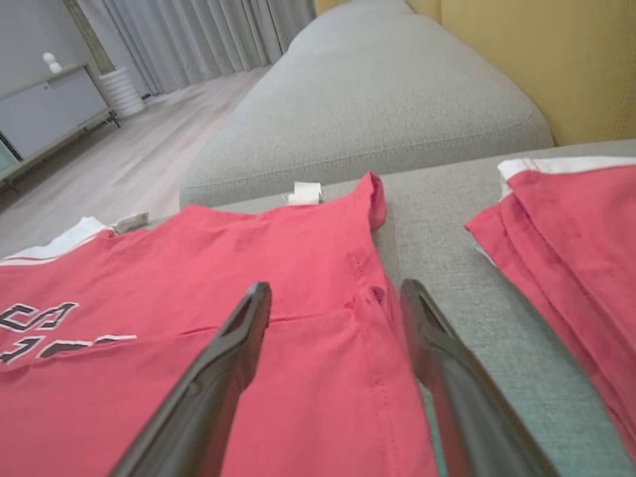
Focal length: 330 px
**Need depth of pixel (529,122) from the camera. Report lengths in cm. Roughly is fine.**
40 cm

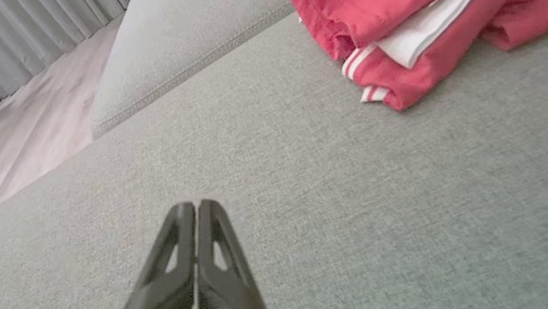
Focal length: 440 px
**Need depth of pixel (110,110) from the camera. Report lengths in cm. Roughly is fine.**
64 cm

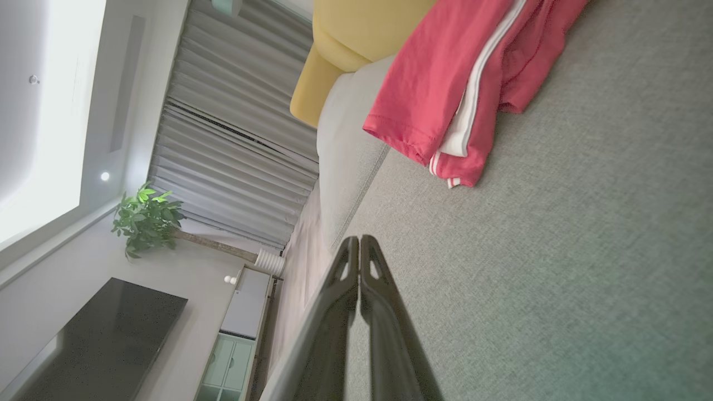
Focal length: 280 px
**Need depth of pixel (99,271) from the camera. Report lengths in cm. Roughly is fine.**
259 cm

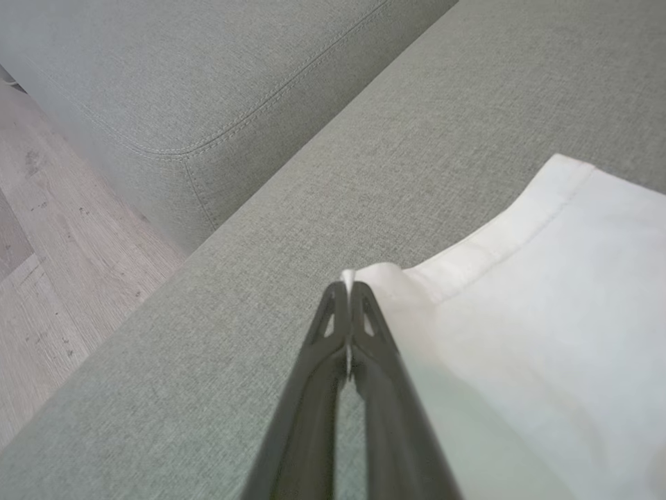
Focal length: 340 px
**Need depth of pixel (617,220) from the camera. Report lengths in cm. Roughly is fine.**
13 cm

